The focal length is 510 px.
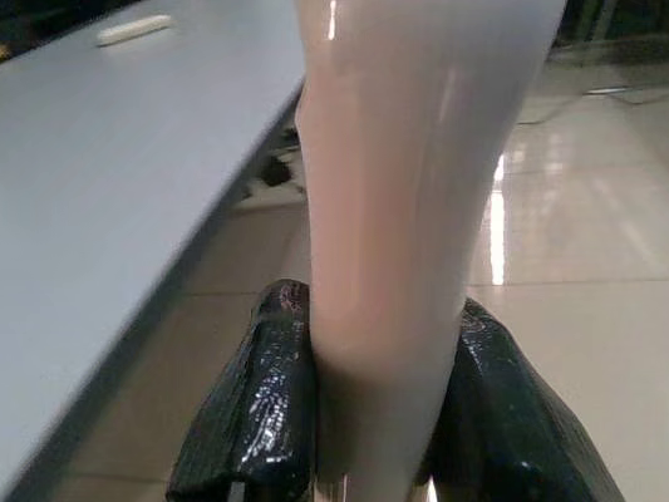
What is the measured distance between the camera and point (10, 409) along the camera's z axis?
0.164 meters

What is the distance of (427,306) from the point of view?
5.9cm

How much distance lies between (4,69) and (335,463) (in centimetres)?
96.5

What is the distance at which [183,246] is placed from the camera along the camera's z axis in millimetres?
241

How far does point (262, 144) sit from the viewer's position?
1.088 feet

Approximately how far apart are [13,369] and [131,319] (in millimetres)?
44

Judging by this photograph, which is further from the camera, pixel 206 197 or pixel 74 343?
pixel 206 197

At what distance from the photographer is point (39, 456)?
15.9cm

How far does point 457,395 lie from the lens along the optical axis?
64mm

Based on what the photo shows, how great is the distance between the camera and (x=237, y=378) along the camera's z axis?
0.206ft

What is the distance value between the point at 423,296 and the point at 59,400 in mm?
159

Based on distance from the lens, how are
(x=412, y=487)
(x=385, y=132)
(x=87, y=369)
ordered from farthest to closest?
(x=87, y=369) → (x=412, y=487) → (x=385, y=132)

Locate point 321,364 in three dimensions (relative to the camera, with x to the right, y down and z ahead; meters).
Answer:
(-0.002, 0.015, 0.066)

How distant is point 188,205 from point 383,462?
22.0 cm

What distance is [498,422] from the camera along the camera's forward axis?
0.057 m

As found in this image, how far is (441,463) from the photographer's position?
71mm

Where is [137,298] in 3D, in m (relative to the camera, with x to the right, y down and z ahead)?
(-0.082, 0.020, 0.209)

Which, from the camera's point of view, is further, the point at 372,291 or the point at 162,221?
the point at 162,221

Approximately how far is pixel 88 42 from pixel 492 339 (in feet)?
3.214

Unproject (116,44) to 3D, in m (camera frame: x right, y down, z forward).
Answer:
(-0.337, -0.319, 0.783)

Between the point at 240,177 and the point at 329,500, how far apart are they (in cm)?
24.3

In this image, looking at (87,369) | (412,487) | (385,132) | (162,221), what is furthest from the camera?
(162,221)
